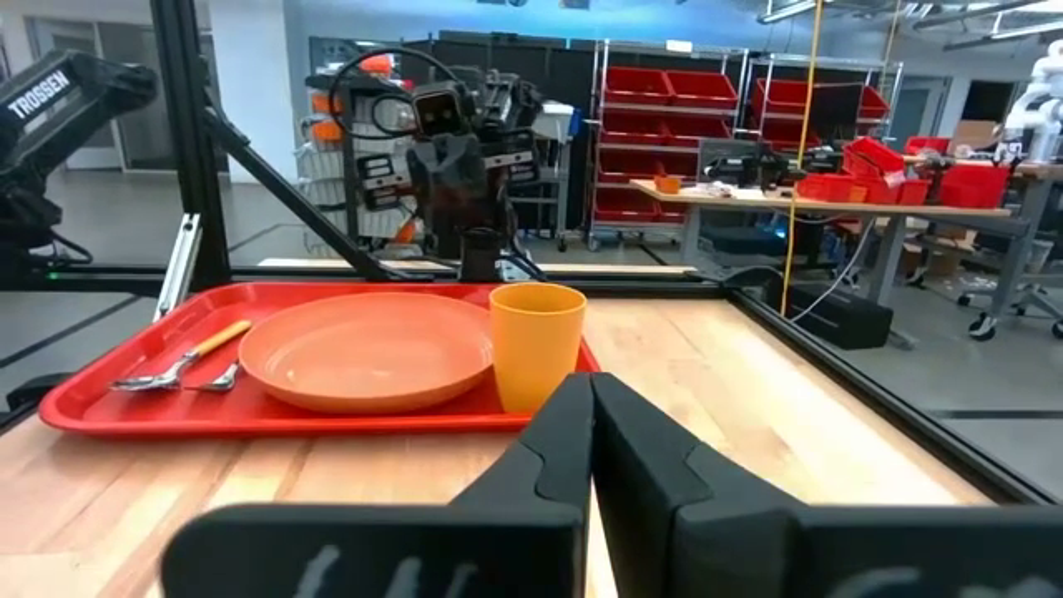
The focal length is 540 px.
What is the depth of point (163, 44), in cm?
60.3
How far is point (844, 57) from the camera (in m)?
4.622
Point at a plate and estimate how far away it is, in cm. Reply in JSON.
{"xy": [367, 348], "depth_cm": 53.9}
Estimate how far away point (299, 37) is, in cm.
448.2
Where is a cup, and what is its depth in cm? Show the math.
Position in the image: (538, 339)
Edge pixels: (492, 348), (578, 348)
Apparent size = 578 − 492 = 86 px
Actual size ≈ 6.8 cm
Distance from the camera = focal length × actual size / apparent size = 540 × 6.8 / 86 = 42.7 cm
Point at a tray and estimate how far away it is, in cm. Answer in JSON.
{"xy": [100, 407], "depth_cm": 42.5}
